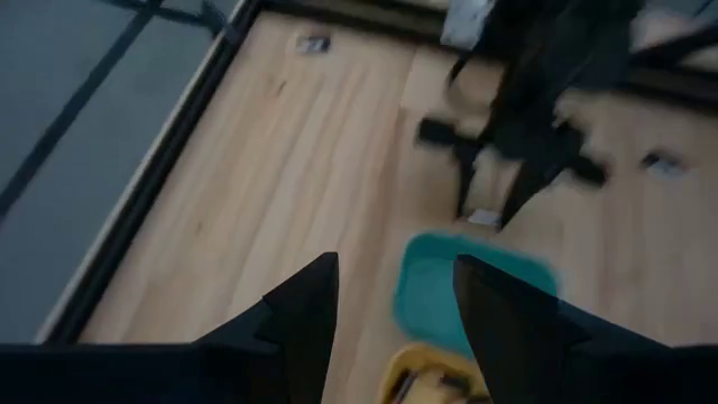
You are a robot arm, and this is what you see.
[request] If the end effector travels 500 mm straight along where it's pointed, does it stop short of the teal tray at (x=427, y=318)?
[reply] no
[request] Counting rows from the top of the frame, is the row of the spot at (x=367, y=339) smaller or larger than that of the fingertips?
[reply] larger
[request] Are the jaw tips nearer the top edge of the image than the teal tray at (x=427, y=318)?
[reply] yes
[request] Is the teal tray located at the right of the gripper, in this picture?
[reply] yes
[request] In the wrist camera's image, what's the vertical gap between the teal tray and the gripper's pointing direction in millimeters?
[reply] 186 mm down
